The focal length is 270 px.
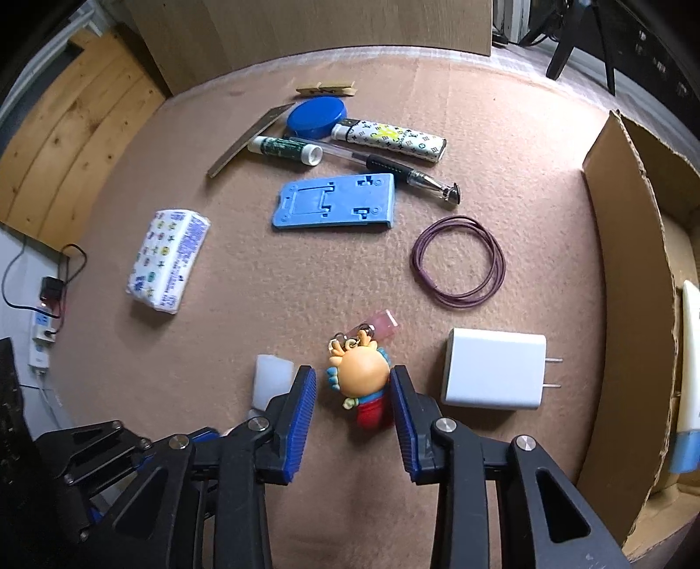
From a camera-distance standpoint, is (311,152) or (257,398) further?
(311,152)

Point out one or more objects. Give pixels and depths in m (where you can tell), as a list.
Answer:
- small doll keychain (361,372): 0.119 m
- blue round tin (317,116): 0.179 m
- blue phone stand (335,201): 0.160 m
- purple cord ring (460,263)
- white charger (495,372): 0.103 m
- tissue pack (169,261): 0.156 m

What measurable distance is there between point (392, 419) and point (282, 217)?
0.139 m

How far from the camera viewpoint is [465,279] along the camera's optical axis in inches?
5.44

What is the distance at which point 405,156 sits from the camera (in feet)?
0.543

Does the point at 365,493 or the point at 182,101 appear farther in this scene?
the point at 182,101

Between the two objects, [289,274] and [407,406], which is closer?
[407,406]

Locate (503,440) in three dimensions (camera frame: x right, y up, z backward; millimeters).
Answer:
(80, -72, -113)

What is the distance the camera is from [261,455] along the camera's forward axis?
0.068 m

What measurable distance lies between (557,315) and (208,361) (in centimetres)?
21.8

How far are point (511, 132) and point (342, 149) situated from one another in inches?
5.40

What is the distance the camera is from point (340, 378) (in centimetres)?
12.0

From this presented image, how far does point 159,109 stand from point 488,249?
61.4cm

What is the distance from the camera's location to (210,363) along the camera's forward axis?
0.520ft

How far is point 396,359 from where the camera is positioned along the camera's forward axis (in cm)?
13.6

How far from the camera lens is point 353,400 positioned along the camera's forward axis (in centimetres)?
12.1

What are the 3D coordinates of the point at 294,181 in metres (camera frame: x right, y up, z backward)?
(-0.040, 0.086, -0.174)

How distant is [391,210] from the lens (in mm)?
151
